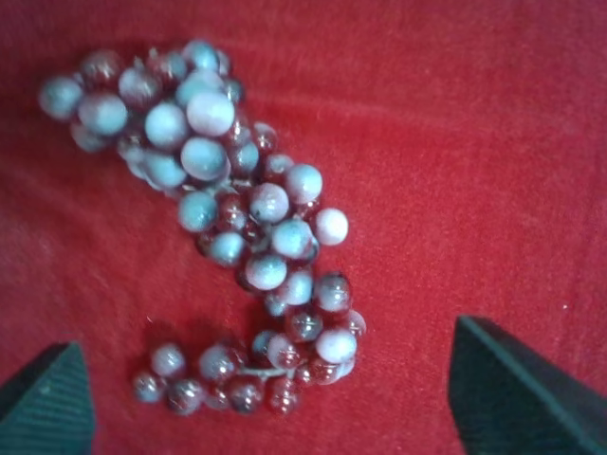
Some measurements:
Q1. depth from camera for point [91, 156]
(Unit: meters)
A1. 0.297m

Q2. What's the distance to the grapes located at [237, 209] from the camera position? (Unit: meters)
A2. 0.263m

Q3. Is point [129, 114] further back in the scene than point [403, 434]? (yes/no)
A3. no

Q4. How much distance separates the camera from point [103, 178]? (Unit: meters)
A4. 0.298m

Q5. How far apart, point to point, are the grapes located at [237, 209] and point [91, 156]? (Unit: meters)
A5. 0.089m

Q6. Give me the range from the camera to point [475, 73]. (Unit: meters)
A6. 0.321m

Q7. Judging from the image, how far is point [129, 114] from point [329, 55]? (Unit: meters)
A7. 0.114m

